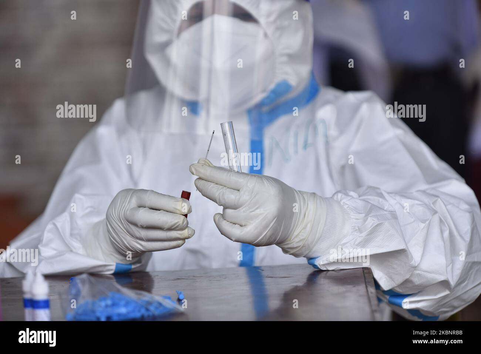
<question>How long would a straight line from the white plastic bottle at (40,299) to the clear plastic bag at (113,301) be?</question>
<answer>Approx. 84 millimetres.</answer>
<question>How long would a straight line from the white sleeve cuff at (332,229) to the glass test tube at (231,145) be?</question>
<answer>Approx. 178 millimetres.</answer>
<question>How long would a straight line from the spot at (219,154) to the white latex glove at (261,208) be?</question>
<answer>Approx. 327 millimetres.</answer>
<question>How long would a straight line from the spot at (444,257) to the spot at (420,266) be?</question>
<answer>Approx. 39 millimetres.</answer>
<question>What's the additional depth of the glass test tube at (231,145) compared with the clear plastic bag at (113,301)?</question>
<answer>Approx. 216 millimetres.</answer>
